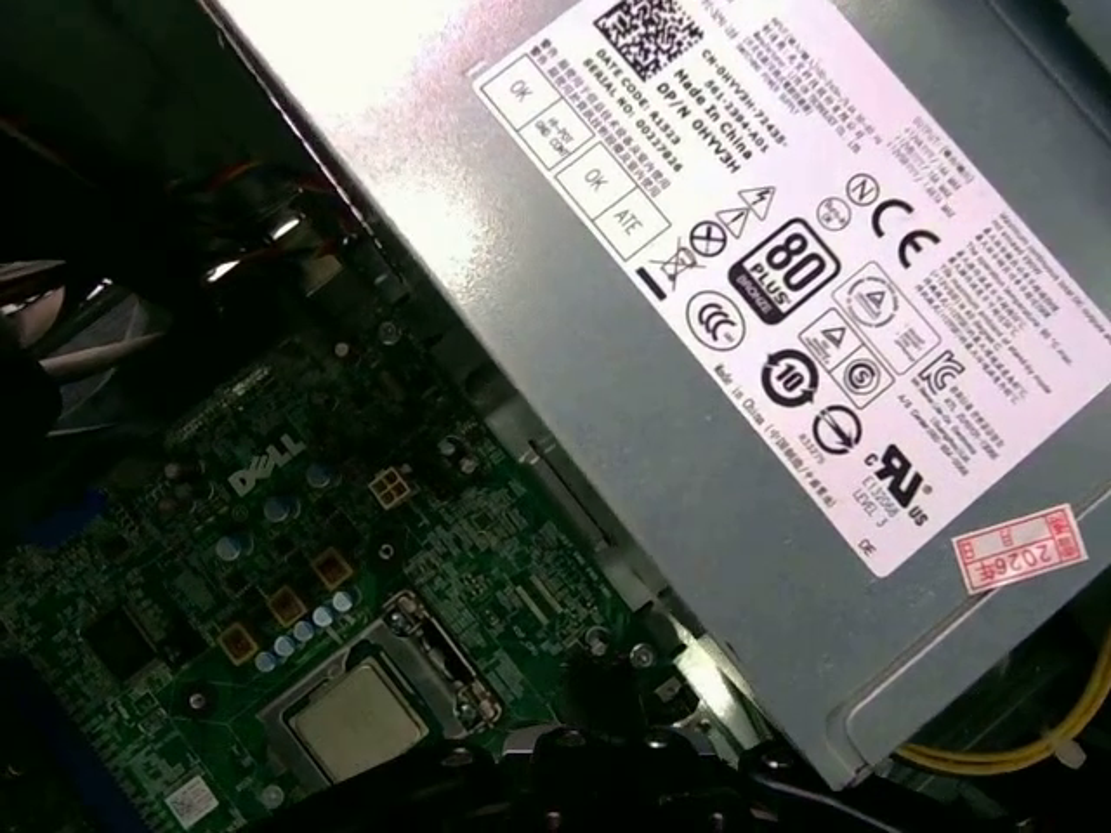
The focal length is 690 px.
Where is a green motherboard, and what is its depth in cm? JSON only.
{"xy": [325, 585], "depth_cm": 21.5}
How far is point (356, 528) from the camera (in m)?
0.218
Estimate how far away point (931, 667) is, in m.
0.079
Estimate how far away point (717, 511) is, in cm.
8.1
